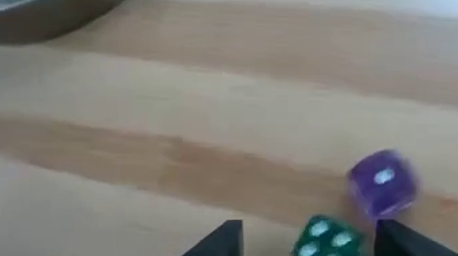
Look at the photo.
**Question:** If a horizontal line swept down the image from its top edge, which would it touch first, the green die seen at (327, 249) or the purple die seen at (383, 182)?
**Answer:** the purple die

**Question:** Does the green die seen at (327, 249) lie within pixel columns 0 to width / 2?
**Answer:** no

